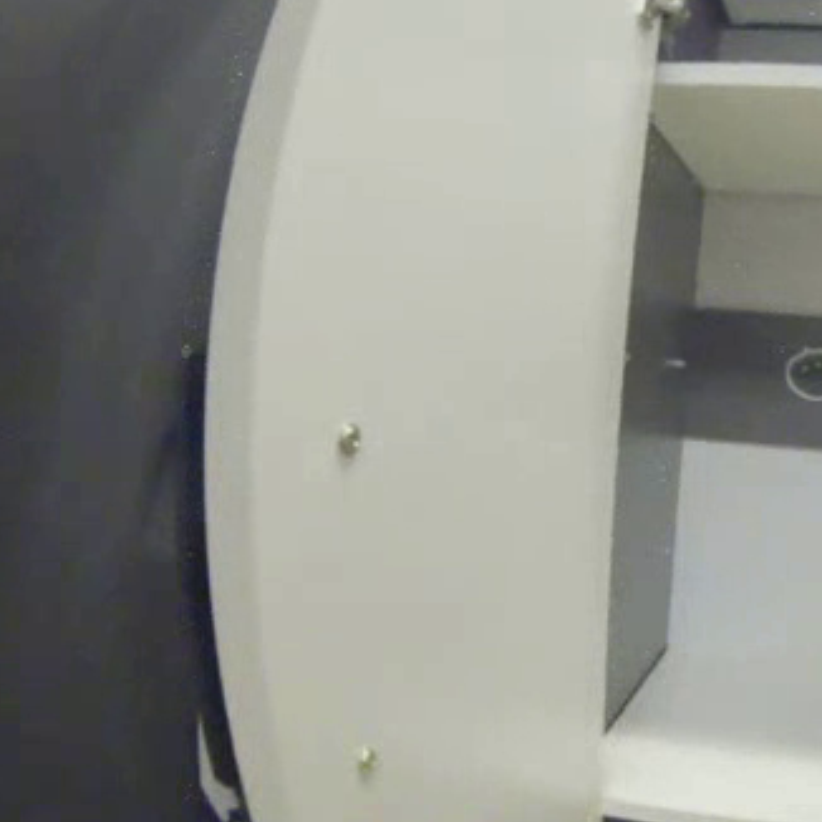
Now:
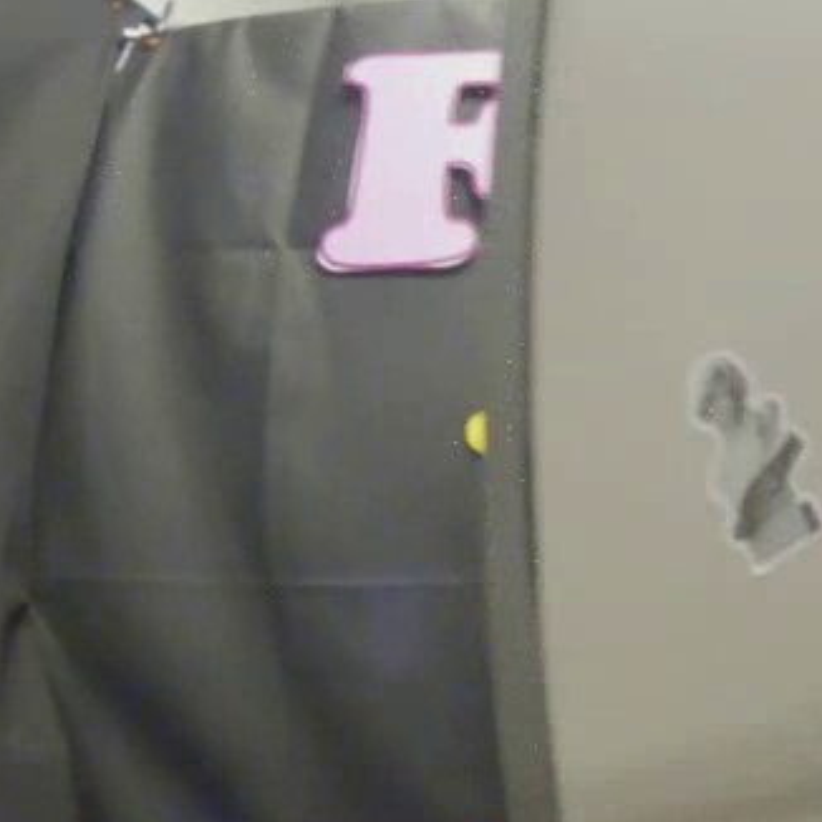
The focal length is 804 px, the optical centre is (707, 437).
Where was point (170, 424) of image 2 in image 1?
hidden
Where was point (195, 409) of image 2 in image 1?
hidden
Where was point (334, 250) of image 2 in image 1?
hidden
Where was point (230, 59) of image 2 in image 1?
out of view
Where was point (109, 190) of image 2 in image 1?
hidden
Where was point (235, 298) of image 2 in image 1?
hidden
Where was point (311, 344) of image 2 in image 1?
hidden
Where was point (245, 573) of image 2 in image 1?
hidden
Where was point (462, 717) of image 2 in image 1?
hidden
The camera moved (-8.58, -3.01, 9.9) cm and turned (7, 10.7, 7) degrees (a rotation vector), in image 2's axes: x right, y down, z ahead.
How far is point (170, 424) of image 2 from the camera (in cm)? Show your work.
Same point in image 1: hidden, so can't triangulate
Depth: about 70.6 cm
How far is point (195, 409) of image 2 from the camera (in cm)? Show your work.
Same point in image 1: hidden, so can't triangulate
Depth: about 71.7 cm
